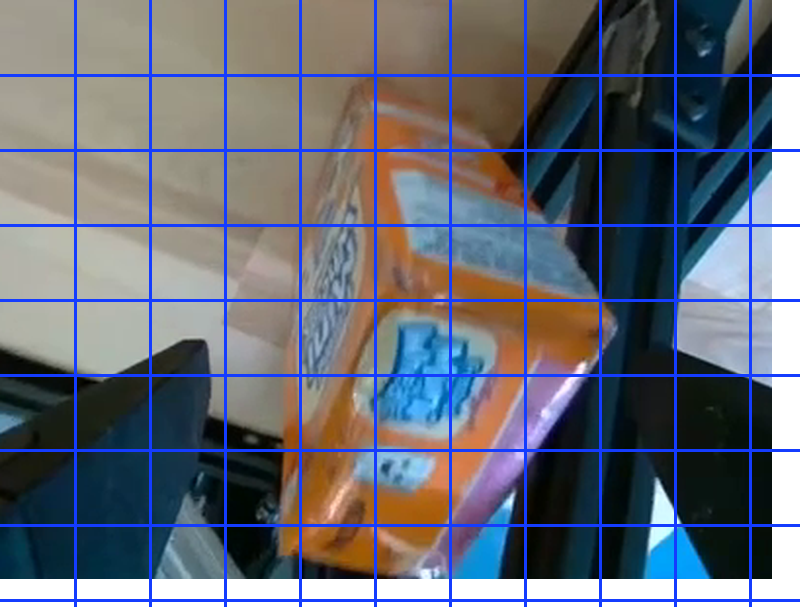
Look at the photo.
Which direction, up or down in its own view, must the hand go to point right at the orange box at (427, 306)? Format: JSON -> {"result": "up"}
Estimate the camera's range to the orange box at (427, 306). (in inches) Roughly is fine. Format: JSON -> {"result_in": 4}
